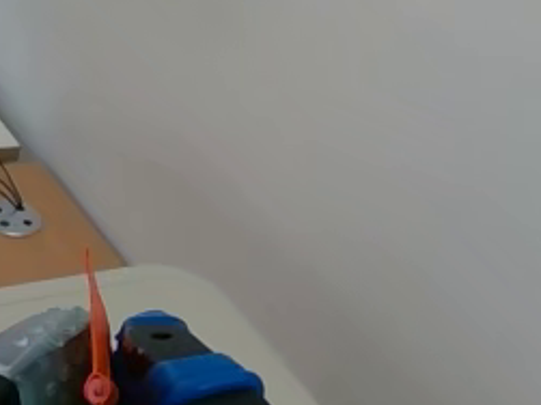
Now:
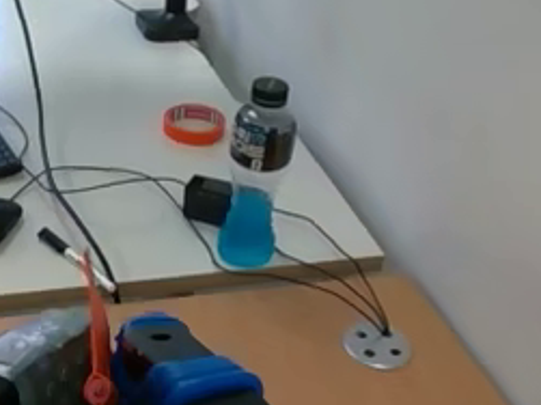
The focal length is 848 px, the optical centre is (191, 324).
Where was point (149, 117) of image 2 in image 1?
out of view
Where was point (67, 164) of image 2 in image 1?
out of view
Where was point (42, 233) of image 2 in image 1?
out of view
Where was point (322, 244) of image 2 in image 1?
out of view
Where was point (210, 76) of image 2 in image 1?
out of view
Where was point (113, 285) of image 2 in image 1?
out of view
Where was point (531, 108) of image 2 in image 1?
[121, 8]
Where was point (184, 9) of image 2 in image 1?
out of view
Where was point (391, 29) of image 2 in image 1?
out of view
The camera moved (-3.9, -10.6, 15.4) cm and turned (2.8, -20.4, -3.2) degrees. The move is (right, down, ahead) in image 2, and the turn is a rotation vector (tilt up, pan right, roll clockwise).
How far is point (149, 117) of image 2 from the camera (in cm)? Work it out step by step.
Same point in image 1: out of view, so can't triangulate
Estimated depth ≈ 125.3 cm
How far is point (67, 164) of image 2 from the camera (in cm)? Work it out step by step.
Same point in image 1: out of view, so can't triangulate
Estimated depth ≈ 113.2 cm
